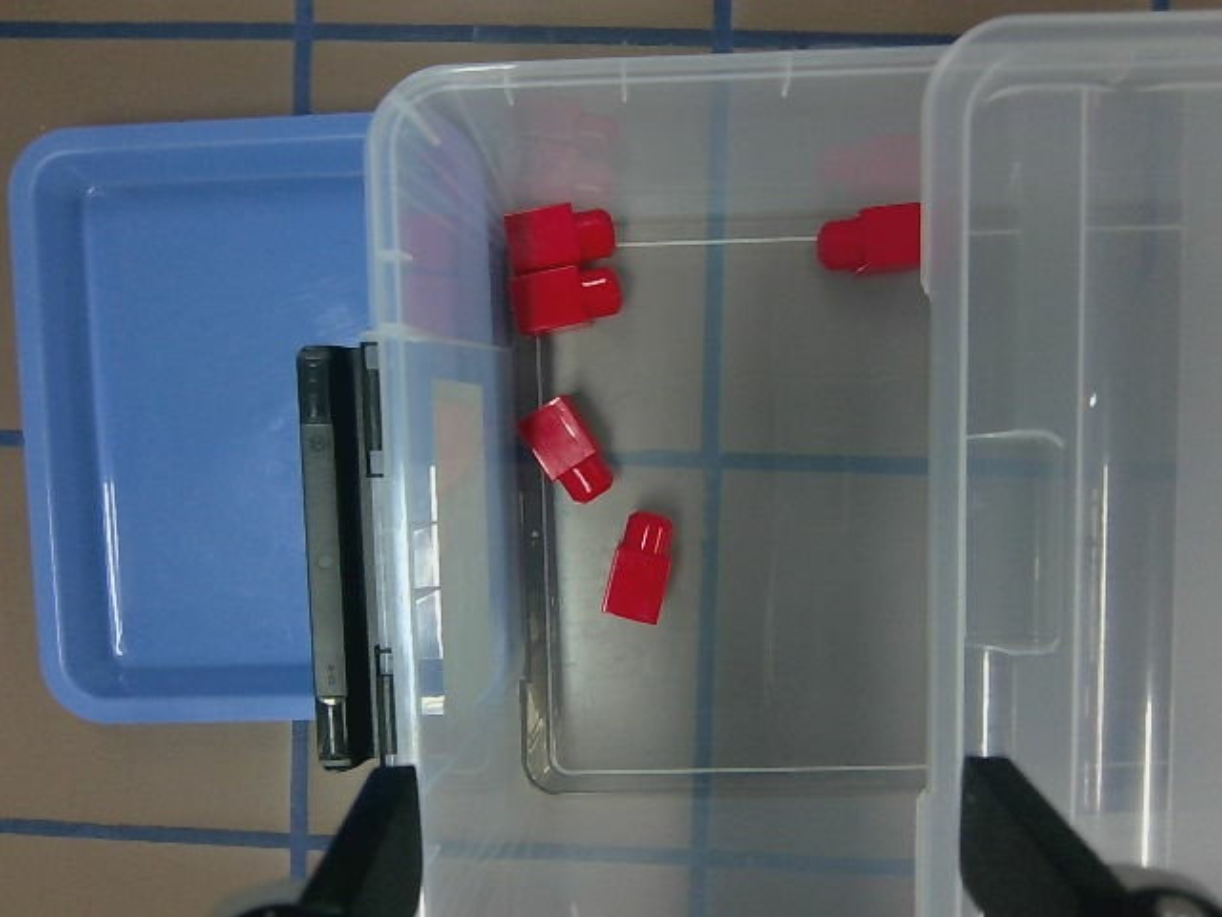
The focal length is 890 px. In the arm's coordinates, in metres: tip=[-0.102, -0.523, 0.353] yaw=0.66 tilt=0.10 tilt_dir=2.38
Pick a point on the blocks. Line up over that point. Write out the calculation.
Blocks: at (640, 566)
Where the gripper would land: (654, 563)
Gap right in the image ≈ -0.008 m
Gap up in the image ≈ -0.002 m
Image right, in the arm's axes = (cos(yaw), sin(yaw)) = (cos(0.66), sin(0.66)) = (0.790, 0.613)
Image up, in the arm's axes = (-sin(yaw), cos(yaw)) = (-0.613, 0.790)
Move = gap right * image right + gap up * image up = -0.008 * (0.790, 0.613) + (-0.002) * (-0.613, 0.790) = (-0.005, -0.006) m
Target = tip + move = (-0.102, -0.523) + (-0.005, -0.006) = (-0.107, -0.529) m
Length of the move = sqrt((-0.005)^2 + (-0.006)^2) = 0.008 m
Lined up before the move (within 0.02 m)? 0.008 < 0.02, so yes
